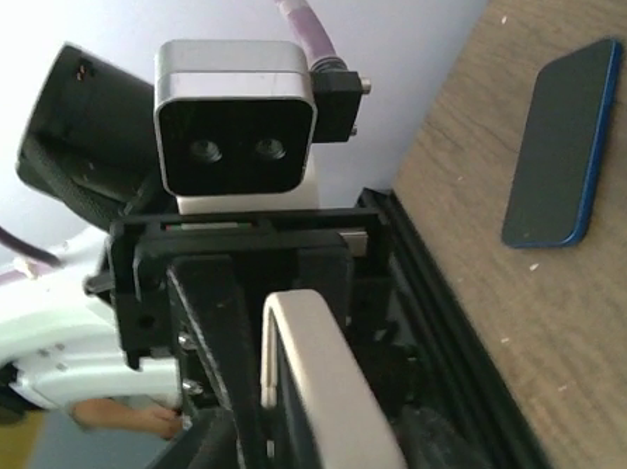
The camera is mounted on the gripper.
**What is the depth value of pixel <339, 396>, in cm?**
9 centimetres

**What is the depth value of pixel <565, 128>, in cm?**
38 centimetres

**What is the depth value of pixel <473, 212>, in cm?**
47 centimetres

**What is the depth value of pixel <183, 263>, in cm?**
17 centimetres

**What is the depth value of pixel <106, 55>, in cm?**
60 centimetres

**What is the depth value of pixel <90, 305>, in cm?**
34 centimetres

